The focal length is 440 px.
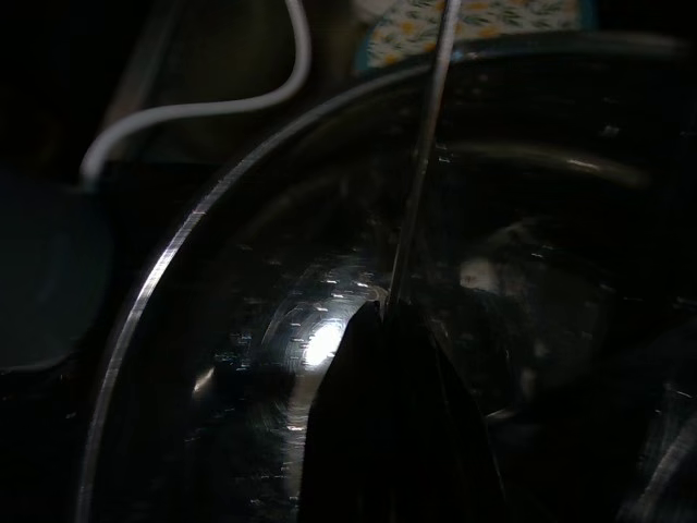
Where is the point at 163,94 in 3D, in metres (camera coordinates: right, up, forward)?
(-0.145, 0.135, 0.344)

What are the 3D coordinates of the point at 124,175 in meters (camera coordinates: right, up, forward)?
(-0.141, 0.056, 0.277)

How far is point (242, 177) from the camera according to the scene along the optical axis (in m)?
0.129

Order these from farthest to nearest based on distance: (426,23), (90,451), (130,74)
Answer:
(426,23) > (130,74) > (90,451)

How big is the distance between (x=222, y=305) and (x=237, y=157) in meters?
0.052

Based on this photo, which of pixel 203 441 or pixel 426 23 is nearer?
pixel 203 441

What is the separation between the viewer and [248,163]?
0.417ft

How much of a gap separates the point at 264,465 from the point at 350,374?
0.293 feet

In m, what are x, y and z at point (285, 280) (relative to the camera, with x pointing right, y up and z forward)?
(-0.022, -0.006, 0.156)

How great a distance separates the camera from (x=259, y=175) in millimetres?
133

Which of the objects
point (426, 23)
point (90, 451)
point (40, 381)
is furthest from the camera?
point (426, 23)

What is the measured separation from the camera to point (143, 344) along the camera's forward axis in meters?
0.131

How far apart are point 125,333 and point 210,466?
2.23 inches

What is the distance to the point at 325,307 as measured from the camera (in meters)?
0.155

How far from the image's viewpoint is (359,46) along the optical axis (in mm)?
503

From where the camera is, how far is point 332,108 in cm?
12.6

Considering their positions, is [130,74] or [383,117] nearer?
[383,117]

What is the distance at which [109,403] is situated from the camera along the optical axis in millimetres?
122

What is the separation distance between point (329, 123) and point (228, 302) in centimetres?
6.9

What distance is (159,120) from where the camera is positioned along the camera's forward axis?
31.9cm

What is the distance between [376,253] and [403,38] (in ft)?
1.262

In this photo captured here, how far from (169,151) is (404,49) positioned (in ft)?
0.928

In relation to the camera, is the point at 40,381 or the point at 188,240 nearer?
the point at 188,240
